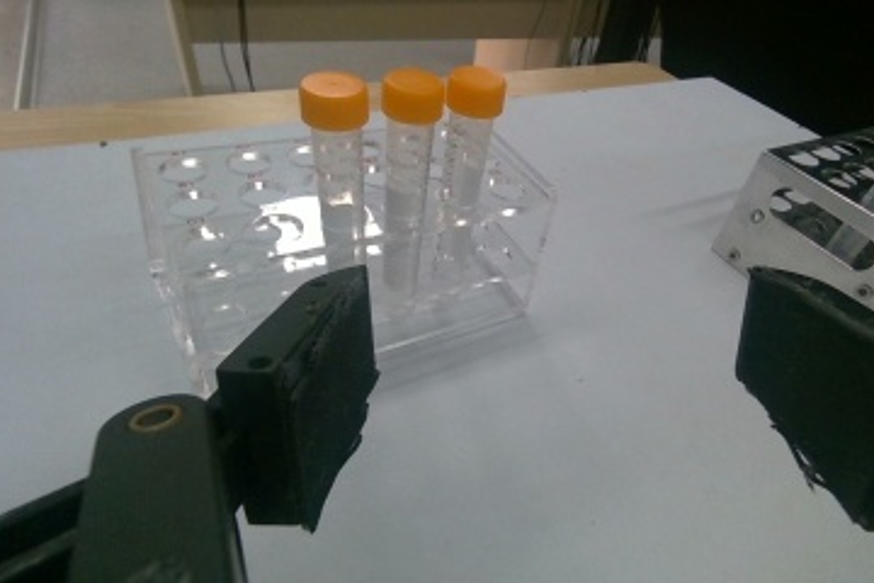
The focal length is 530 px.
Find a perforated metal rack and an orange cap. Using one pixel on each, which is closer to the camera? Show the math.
Perforated metal rack: pixel (812, 176), depth ≈ 28.5 cm
Orange cap: pixel (411, 86), depth ≈ 17.2 cm
Depths: 17.2 < 28.5
Closer: orange cap
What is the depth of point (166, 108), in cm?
41.2
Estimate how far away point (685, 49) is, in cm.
138.8
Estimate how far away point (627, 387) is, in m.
0.251
